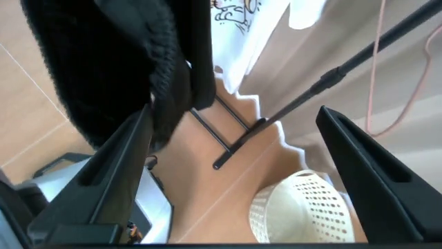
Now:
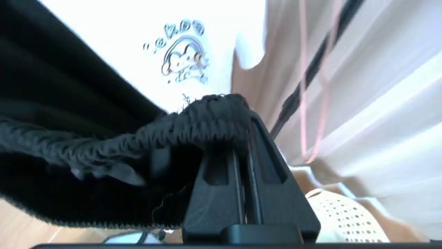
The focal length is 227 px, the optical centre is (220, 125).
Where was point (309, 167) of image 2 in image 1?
[303, 150]
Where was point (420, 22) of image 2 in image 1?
out of view
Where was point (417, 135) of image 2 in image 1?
[429, 150]
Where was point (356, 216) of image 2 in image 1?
[332, 205]
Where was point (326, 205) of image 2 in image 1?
[308, 187]
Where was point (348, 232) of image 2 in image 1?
[317, 216]
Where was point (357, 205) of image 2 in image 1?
[338, 196]
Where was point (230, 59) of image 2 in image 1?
[282, 9]
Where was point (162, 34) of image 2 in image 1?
out of view
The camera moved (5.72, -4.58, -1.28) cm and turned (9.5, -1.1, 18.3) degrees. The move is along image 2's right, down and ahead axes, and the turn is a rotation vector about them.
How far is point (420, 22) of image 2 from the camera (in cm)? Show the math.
Same point in image 1: out of view, so can't triangulate
Depth by eye ≈ 44.3 cm
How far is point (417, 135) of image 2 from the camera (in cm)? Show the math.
Same point in image 1: (429, 150)
Lens distortion: small
Corrected for the turn = (429, 150) rotated by (-9.5, 1.1, -18.3) degrees = (442, 119)
Shift in x = 442 − 417 = 25 px
Pixels from centre = 442 − 220 = 222 px
Depth = (focal length × move right − pixels from centre × move ahead) ÷ shift = (227 × 5.72 − 222 × (-1.28)) ÷ 25 = (1298.44 − (-284.16)) ÷ 25 = 1582.6 ÷ 25 = 63.3 cm
